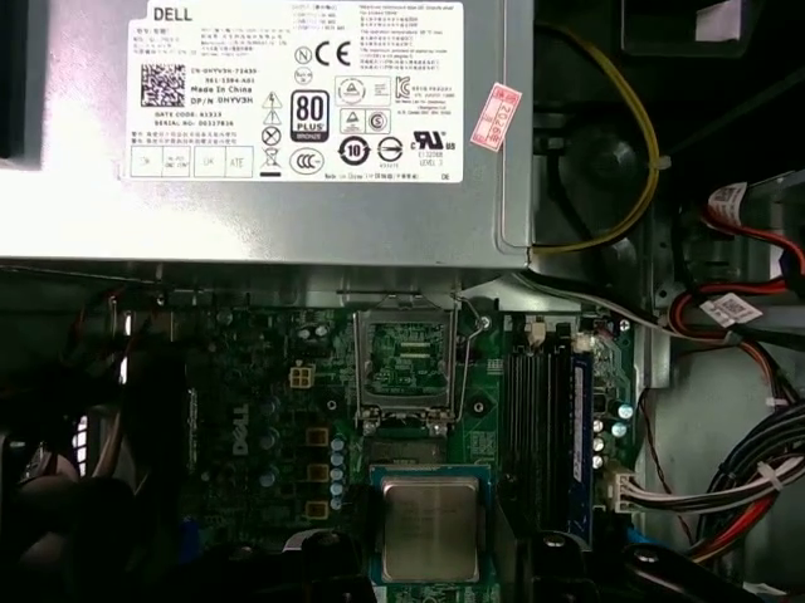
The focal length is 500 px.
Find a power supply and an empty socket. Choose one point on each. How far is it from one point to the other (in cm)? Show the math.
Power supply: at (316, 226), depth ≈ 11.4 cm
Empty socket: at (405, 364), depth ≈ 25.5 cm
Difference in the image plane ≈ 5.2 cm
Depth difference = 25.5 − 11.4 = 14.1 cm
Distance = √(difference in the image plane² + depth difference²) = √(5.2² + 14.1²) = 15.0 cm
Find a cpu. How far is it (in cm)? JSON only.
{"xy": [430, 529], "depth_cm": 14.9}
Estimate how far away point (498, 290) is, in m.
0.265
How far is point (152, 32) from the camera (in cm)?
11.4
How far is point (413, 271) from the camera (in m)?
0.131
